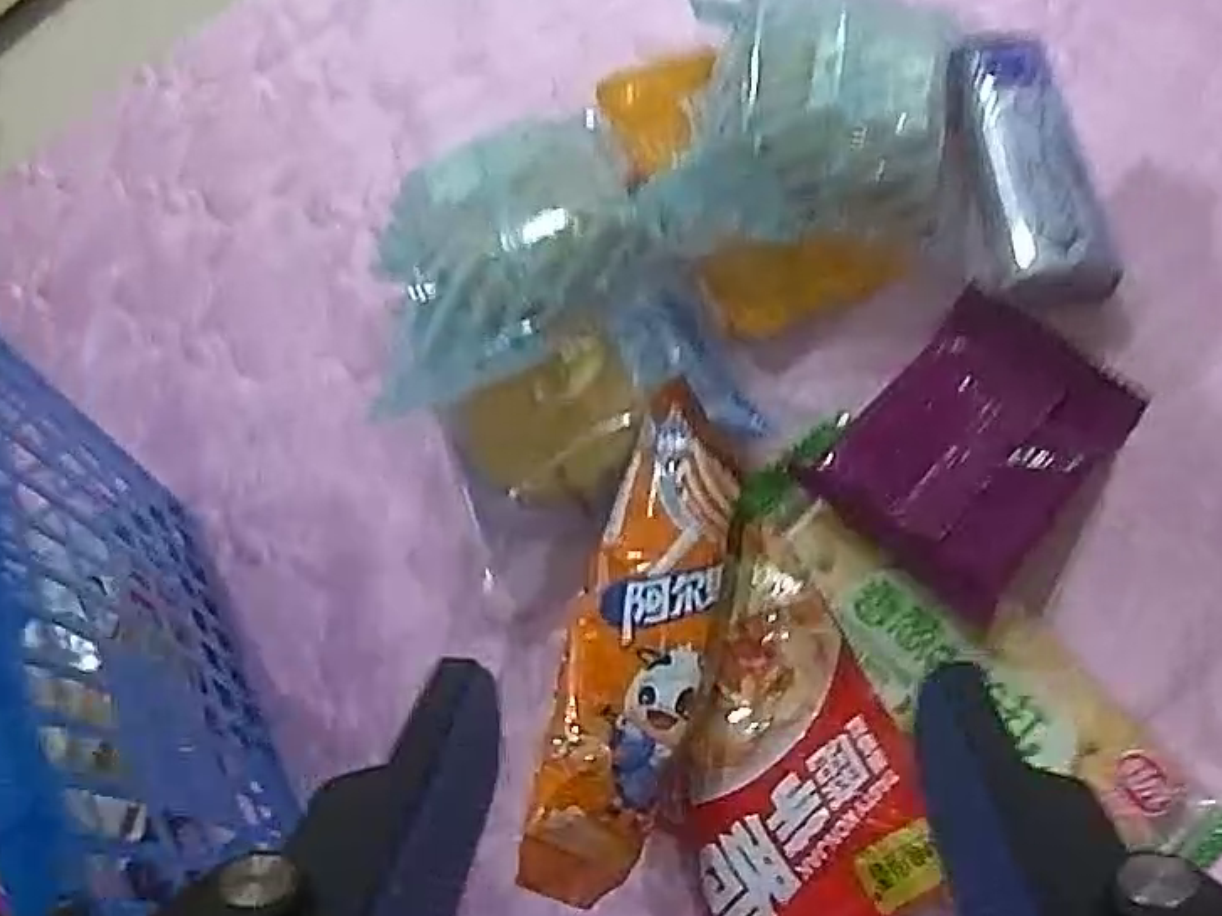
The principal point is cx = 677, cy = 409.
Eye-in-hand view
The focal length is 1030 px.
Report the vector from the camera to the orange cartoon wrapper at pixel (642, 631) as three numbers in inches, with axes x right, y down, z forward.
[-0.5, 1.8, 8.2]
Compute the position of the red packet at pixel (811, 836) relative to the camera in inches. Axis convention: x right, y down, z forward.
[0.9, 3.5, 7.9]
